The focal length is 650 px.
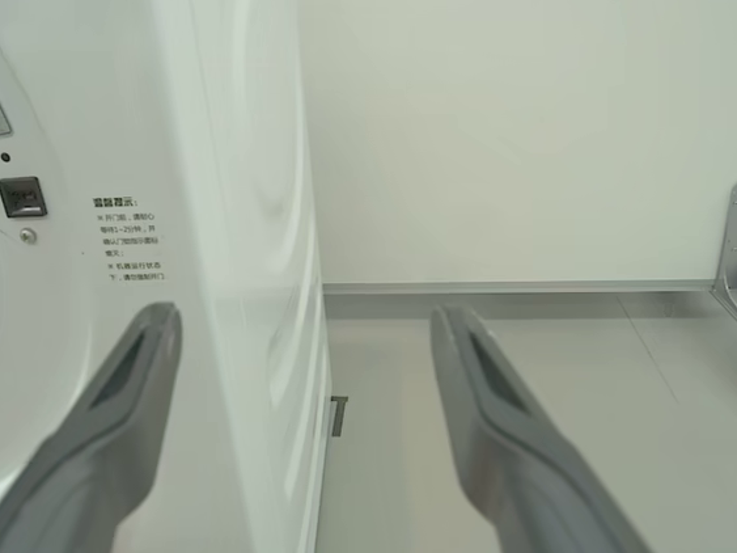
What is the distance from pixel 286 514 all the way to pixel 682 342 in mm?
758

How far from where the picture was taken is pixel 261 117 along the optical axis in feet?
1.462

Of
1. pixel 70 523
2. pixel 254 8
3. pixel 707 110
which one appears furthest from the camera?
pixel 707 110

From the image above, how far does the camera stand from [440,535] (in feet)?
2.301

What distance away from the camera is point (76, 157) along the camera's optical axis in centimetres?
28.9

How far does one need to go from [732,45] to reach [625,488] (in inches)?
22.63

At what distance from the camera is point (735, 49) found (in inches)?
35.11

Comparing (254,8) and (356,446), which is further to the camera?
(356,446)

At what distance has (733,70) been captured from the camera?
0.903 metres

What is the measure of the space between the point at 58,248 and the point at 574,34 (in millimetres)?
758

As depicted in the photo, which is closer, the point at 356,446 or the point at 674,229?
the point at 356,446

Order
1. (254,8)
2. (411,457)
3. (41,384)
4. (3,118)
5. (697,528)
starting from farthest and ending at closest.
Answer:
(411,457) → (697,528) → (254,8) → (41,384) → (3,118)

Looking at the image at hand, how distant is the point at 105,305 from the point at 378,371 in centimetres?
68.5

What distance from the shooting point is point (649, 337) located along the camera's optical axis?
1.041 metres

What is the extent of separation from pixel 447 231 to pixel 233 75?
656 mm

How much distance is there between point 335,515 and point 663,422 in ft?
1.447

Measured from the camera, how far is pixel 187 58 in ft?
0.971

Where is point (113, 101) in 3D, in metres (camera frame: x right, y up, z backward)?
(-0.116, 0.079, -0.279)

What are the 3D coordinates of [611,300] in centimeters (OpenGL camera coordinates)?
(40.4, -4.1, -115.1)

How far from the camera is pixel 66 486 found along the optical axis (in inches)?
2.53

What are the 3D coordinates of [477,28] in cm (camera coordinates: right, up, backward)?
(13.4, 32.3, -87.5)

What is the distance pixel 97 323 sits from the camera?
326mm

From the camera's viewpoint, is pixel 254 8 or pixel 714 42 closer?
pixel 254 8
